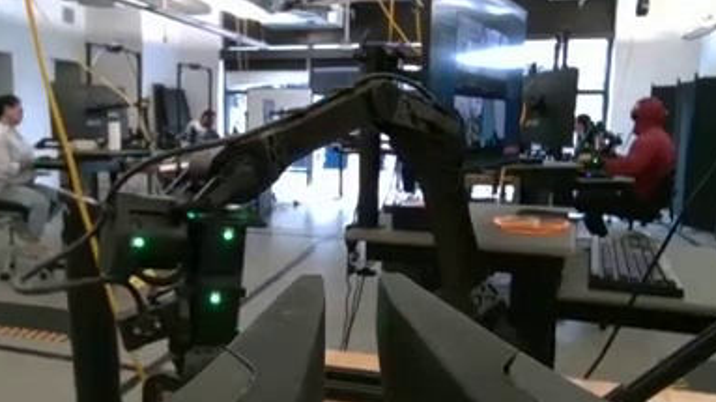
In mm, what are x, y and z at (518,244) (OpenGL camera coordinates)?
(290, -79, -1141)

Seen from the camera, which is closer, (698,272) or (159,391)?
(159,391)

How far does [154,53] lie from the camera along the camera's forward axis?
5.296 m

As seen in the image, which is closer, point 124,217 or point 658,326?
point 124,217

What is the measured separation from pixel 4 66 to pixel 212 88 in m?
2.233

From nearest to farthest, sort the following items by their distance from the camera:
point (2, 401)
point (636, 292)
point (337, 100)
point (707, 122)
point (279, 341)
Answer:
point (279, 341) → point (337, 100) → point (636, 292) → point (2, 401) → point (707, 122)

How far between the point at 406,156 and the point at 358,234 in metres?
0.593

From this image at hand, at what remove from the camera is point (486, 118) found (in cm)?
147.3

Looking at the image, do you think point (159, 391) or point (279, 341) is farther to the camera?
point (159, 391)

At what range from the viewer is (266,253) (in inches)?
182.19

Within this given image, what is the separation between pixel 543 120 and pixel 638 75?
7.709 ft

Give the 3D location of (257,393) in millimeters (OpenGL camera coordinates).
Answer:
(-11, -20, -63)

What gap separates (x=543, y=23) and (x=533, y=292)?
4726 mm

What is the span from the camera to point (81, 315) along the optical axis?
1800 mm

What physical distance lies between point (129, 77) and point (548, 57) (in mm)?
3590

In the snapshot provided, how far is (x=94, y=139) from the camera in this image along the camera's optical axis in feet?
12.448

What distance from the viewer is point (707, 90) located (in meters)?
4.683

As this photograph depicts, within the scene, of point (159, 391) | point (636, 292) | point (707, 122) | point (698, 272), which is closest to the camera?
point (159, 391)

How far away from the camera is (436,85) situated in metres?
1.188

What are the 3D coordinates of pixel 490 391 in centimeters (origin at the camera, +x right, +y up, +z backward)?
(1.4, -2.1, -6.7)

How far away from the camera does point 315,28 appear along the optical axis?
5.267 metres

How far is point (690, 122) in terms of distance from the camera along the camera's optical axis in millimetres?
4654

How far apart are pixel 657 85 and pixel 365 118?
17.544ft
